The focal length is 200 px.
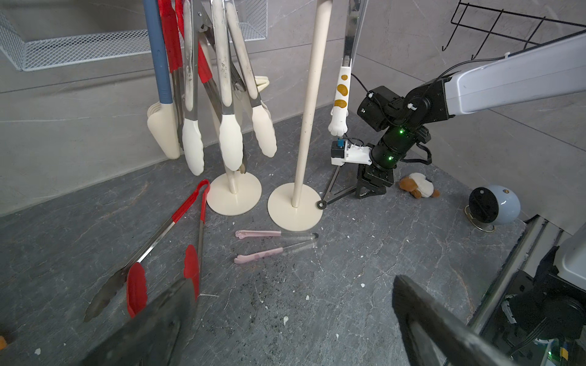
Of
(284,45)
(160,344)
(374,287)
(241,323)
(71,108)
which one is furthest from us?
(284,45)

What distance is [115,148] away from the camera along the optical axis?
53.1 cm

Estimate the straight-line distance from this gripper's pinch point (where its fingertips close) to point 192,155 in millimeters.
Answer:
283

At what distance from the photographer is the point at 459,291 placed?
40.6 centimetres

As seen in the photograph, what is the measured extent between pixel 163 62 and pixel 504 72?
1.458ft

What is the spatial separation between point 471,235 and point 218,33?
0.650 meters

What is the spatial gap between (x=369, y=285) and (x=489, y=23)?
638 mm

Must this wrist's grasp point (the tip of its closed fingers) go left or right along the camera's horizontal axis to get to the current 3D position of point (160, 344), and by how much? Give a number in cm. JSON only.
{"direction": "left", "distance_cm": 4.9}

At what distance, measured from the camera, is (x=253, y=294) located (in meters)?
0.382

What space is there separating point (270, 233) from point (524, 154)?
0.672m

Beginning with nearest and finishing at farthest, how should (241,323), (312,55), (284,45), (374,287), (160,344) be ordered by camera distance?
1. (160,344)
2. (312,55)
3. (241,323)
4. (374,287)
5. (284,45)

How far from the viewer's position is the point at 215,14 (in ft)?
0.836

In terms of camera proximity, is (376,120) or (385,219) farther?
(385,219)

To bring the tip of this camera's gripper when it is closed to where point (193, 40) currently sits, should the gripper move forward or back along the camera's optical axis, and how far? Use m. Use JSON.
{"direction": "forward", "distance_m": 0.156}

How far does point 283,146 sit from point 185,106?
0.410m

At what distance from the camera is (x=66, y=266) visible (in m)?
0.394

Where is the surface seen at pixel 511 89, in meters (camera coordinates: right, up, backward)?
(0.275, 0.100, -0.257)

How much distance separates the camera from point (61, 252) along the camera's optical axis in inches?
16.21

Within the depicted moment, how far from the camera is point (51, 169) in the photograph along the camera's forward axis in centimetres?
47.9

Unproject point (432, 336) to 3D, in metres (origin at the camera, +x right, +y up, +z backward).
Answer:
(0.047, -0.051, -0.069)

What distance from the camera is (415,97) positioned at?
0.336m

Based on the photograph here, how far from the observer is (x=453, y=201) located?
0.561 metres

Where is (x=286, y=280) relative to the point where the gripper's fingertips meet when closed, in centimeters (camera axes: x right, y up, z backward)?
(-1.3, -14.4, -30.6)

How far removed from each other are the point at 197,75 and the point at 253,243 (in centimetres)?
32.1

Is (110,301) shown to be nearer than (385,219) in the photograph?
Yes

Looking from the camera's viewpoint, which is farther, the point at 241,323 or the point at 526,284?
the point at 526,284

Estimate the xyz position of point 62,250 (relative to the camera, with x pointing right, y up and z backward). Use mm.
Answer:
(-465, -145, -414)
